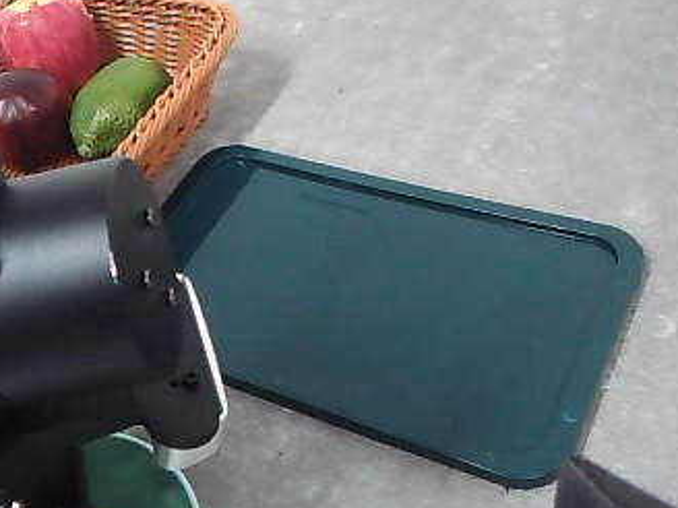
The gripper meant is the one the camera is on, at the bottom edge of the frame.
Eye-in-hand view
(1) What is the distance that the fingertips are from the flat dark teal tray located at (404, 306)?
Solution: About 37.4 cm.
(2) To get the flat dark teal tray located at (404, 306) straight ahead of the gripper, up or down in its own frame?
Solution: Down.
